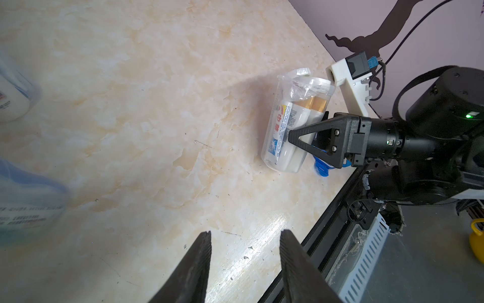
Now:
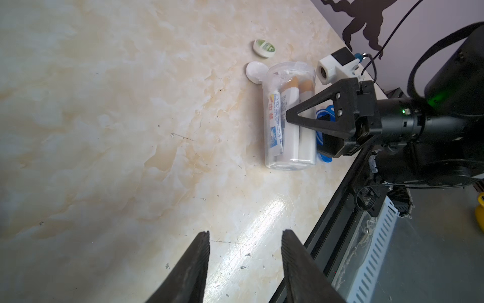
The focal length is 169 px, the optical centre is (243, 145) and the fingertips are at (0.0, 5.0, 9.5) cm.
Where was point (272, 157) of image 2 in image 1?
[275, 166]
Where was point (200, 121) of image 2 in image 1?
[218, 132]
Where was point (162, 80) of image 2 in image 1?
[190, 98]
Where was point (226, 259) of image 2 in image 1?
[232, 248]
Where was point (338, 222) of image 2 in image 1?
[331, 231]
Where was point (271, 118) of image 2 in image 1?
[277, 130]
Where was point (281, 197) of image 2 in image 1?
[281, 202]
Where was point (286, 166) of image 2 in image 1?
[287, 176]
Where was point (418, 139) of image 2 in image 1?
[398, 155]
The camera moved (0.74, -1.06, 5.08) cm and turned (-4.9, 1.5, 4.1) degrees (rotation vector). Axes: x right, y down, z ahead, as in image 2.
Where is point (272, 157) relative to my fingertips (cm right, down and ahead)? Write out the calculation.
Same point in image 1: (275, 166)
Lens distortion: small
Without the rotation = (275, 166) rotated by (4.9, -1.5, -4.1) degrees = (271, 149)
Disparity in y = 149 − 157 = -8 px, too small to triangulate
Estimated depth ≈ 23.4 cm
Right of the camera = (x − centre x) × depth / focal length = (272 − 243) × 23.4 / 169 = 4.0 cm
Down from the camera = (y − centre y) × depth / focal length = (157 − 145) × 23.4 / 169 = 1.7 cm
Offset = (right, down, depth) − fingertips = (4.0, 1.7, 23.4) − (0.0, 5.0, 9.5) = (4.0, -3.3, 13.9) cm
Between the fingers? no
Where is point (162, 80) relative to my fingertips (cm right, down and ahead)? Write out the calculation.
Same point in image 1: (190, 98)
Lens distortion: small
Without the rotation = (190, 98) rotated by (4.9, -1.5, -4.1) degrees = (180, 86)
Disparity in x = 180 − 162 = 18 px
Pixels from centre = 180 − 243 = -63 px
Depth = (focal length × move right − pixels from centre × move ahead) / disparity = (169 × 0.74 − (-63) × 5.08) / 18 = (125.06 − (-320.04)) / 18 = 445.1 / 18 = 24.7 cm
Right of the camera ≈ -11.9 cm
Down from the camera ≈ -8.8 cm
Offset = (right, down, depth) − fingertips = (-11.9, -8.8, 24.7) − (0.0, 5.0, 9.5) = (-11.9, -13.8, 15.2) cm
Between the fingers? no
